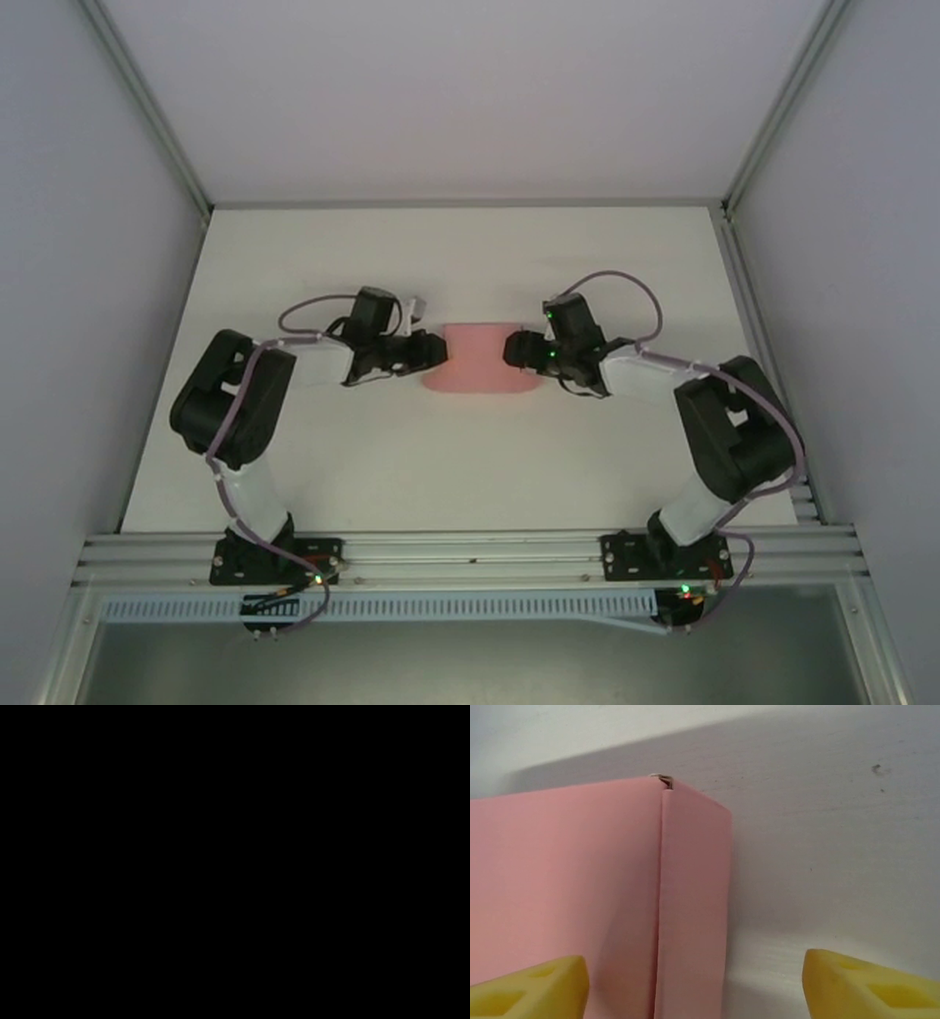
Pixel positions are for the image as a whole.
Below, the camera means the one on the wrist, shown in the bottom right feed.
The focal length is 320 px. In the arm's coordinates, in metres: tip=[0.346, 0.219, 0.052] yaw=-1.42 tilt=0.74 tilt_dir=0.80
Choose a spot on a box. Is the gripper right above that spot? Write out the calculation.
Box: at (549, 885)
Spot straight below the gripper: (691, 964)
Error right in the image ≈ -0.051 m
Error up in the image ≈ 0.024 m
Image right, in the arm's axes = (cos(yaw), sin(yaw)) = (cos(-1.42), sin(-1.42)) = (0.150, -0.989)
Image up, in the arm's axes = (-sin(yaw), cos(yaw)) = (0.989, 0.150)
Move = error right × image right + error up × image up = -0.051 × (0.150, -0.989) + 0.024 × (0.989, 0.150) = (0.016, 0.054) m
New position = tip + move = (0.346, 0.219) + (0.016, 0.054) = (0.362, 0.273) m
Length of the move = √(0.016² + 0.054²) = 0.056 m
Lined up (within 0.02 m)? 0.056 ≥ 0.02, so no
